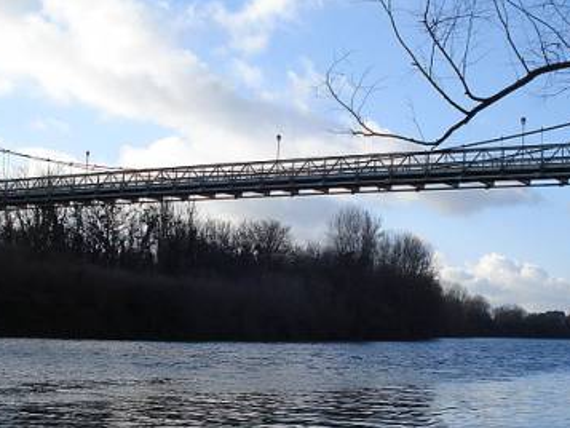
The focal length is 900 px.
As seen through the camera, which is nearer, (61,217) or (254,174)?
(254,174)

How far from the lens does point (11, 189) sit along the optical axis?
217ft

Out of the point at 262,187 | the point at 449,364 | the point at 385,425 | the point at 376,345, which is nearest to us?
the point at 385,425

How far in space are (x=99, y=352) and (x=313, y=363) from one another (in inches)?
376

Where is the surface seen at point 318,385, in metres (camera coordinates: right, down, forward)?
(0.97, 4.96, 26.01)

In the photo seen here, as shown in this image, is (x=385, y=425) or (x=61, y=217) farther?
(x=61, y=217)

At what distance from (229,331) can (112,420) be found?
52944mm

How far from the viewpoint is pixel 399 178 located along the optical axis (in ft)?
166

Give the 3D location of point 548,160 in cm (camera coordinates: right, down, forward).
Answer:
(1403, -285, 4801)

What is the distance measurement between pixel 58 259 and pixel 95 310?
7.36 metres

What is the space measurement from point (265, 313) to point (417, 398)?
174ft

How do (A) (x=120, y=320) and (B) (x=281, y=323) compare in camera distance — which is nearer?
(A) (x=120, y=320)

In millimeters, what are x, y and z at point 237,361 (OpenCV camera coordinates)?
(-1986, 6126, 37421)

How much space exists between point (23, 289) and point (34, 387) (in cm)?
3526

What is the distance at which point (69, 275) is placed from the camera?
198 feet

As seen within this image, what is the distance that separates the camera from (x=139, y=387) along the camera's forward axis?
23.2m

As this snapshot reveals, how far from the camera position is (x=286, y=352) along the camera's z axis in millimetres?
50036

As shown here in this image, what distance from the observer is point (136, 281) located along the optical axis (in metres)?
65.2

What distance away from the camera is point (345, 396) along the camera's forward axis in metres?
22.1

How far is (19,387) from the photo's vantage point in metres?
21.9

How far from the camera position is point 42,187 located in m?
65.9

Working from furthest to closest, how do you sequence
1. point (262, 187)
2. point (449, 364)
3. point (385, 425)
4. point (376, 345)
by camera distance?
point (376, 345) > point (262, 187) > point (449, 364) > point (385, 425)

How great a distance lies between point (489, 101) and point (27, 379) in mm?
20936
